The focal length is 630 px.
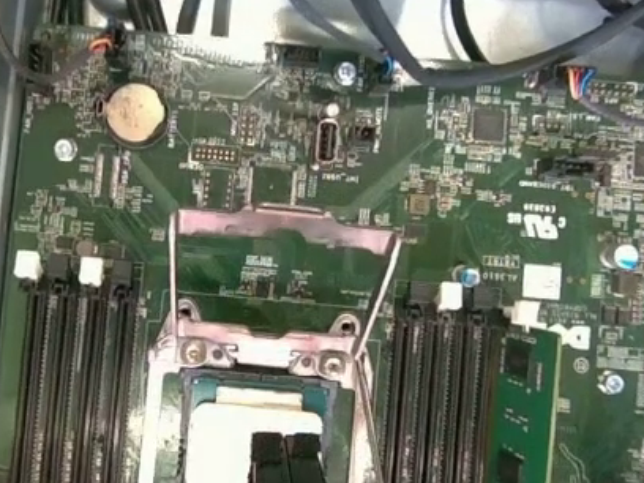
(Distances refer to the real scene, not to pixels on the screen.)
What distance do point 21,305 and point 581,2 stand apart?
0.763 feet

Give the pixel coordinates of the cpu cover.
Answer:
(294, 226)

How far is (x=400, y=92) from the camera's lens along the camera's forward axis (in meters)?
0.222

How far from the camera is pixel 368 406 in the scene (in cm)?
21.5

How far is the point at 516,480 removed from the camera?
7.91 inches

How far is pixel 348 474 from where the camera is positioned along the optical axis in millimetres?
215

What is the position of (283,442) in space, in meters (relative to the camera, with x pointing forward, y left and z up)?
(0.153, 0.010, -0.048)

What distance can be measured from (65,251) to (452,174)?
136 mm

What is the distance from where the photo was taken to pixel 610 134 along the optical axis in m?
0.231

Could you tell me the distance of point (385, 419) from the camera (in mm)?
218

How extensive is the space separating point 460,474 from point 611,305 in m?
0.078

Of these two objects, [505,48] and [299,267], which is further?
[505,48]

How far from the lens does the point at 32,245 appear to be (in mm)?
205

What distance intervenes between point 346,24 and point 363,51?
1.8 cm

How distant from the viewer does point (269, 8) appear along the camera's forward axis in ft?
0.757

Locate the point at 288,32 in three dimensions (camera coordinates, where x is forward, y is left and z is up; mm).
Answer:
(231, 13, 78)

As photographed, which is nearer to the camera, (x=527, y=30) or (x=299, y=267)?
(x=299, y=267)
